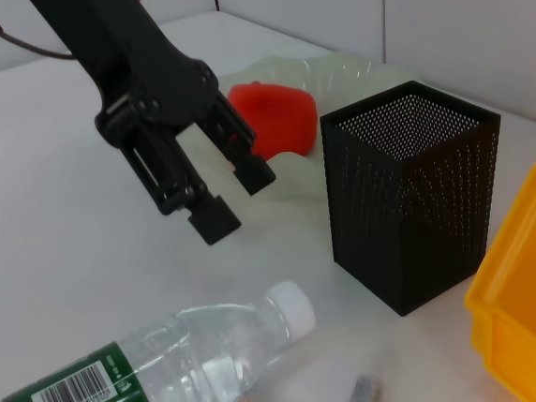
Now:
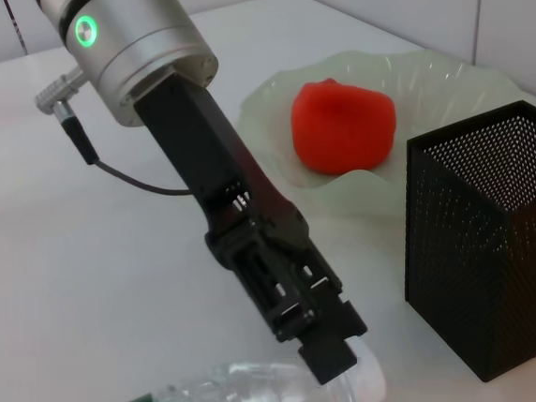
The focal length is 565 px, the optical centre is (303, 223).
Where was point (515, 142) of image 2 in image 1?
[411, 117]
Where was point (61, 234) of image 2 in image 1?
[12, 237]
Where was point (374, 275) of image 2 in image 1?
[306, 245]
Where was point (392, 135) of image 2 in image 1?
[315, 127]
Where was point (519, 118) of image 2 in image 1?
[412, 96]
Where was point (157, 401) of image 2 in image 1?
[121, 346]
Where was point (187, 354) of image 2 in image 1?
[143, 324]
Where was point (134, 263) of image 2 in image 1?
[85, 255]
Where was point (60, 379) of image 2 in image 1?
[26, 357]
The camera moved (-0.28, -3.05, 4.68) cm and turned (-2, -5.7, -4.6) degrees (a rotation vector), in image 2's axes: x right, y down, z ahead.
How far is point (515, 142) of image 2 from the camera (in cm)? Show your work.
In image 1: (411, 117)
Lens distortion: small
Without the rotation = (411, 117) rotated by (2, 5.7, 4.6) degrees = (481, 105)
Shift in y = 105 − 142 = -37 px
Pixels from centre = 105 − 223 = -118 px
Depth = (focal length × move down − pixels from centre × move ahead) ÷ shift = (565 × (-3.05) − (-118) × 4.68) ÷ (-37) = (-1723.25 − (-552.24)) ÷ (-37) = -1171.01 ÷ (-37) = 31.6 cm
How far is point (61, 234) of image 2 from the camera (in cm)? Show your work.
In image 1: (12, 237)
Lens distortion: small
Without the rotation = (12, 237) rotated by (2, 5.7, 4.6) degrees = (80, 197)
Shift in y = 197 − 234 = -37 px
Pixels from centre = 197 − 223 = -26 px
Depth = (focal length × move down − pixels from centre × move ahead) ÷ shift = (565 × (-3.05) − (-26) × 4.68) ÷ (-37) = (-1723.25 − (-121.68)) ÷ (-37) = -1601.57 ÷ (-37) = 43.3 cm
